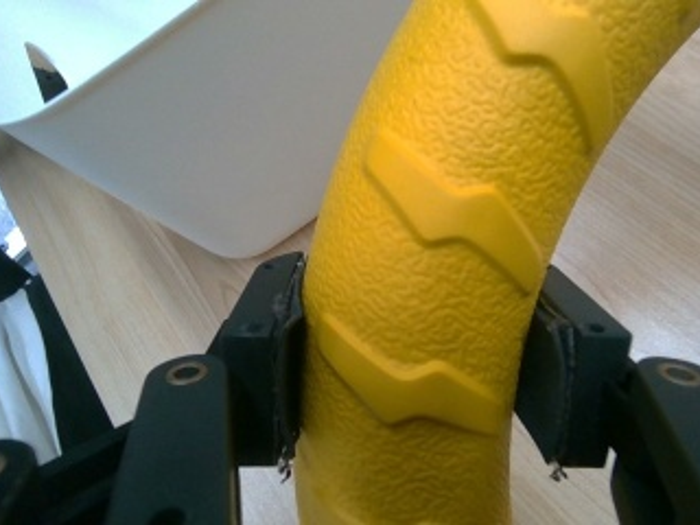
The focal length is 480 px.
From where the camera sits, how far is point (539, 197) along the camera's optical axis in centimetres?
6.0

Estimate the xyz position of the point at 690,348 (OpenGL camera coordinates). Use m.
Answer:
(0.141, -0.036, -0.192)

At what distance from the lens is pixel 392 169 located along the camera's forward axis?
6.2 cm

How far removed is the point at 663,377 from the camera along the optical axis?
6.2 centimetres

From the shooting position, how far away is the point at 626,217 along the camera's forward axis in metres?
0.218

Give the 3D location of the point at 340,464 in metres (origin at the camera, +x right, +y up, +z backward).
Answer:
(-0.001, -0.030, -0.071)

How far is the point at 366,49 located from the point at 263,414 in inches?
6.51

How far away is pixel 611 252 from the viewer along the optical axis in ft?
0.707

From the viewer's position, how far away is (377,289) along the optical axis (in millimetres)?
64

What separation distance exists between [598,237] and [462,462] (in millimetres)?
186

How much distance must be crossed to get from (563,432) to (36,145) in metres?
0.182

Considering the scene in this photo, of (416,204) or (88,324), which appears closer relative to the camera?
(416,204)

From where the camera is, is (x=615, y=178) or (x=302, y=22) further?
(x=615, y=178)

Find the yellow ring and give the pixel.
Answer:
[425,219]

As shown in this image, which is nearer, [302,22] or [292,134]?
[302,22]

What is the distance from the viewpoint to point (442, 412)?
6.6cm

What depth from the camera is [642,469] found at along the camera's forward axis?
6.2 cm

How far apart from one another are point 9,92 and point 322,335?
0.195 m
